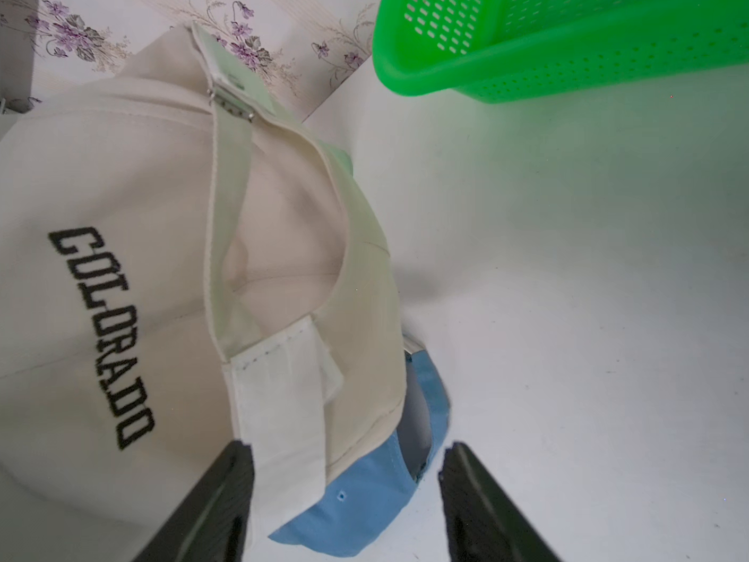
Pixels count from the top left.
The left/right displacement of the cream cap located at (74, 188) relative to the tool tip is 0.099 m to the left.
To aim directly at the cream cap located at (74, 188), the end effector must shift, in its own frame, up.
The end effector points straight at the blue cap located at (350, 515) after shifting 0.006 m to the right and 0.164 m down.
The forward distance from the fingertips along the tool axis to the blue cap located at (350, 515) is 0.080 m.
